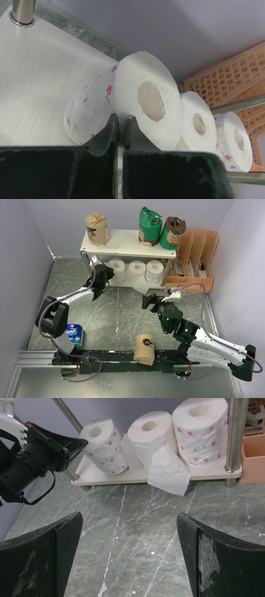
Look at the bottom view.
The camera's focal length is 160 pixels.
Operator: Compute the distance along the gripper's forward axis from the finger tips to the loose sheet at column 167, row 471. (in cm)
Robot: 20.8 cm
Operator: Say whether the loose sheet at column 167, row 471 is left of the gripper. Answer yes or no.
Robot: No
